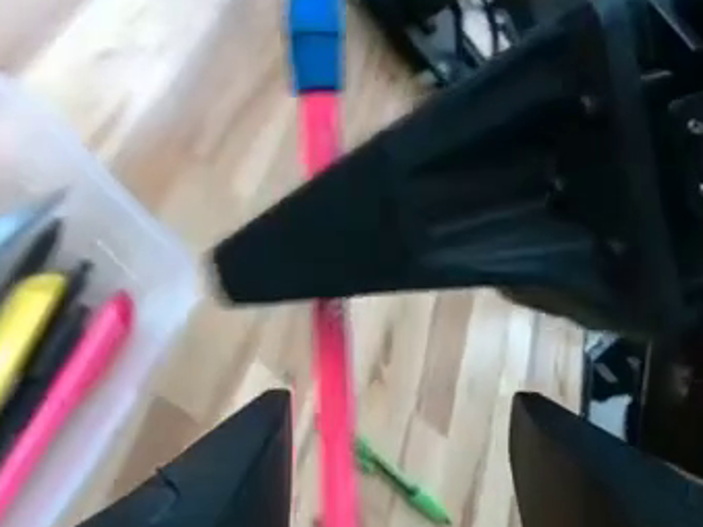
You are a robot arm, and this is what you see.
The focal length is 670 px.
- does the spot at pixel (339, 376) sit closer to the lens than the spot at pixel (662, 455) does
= Yes.
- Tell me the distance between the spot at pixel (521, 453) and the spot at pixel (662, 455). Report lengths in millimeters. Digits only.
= 92
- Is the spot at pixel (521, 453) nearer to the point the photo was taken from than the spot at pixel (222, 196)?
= Yes.
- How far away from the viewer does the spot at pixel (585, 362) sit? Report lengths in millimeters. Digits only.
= 689
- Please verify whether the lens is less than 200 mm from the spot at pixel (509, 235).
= Yes.
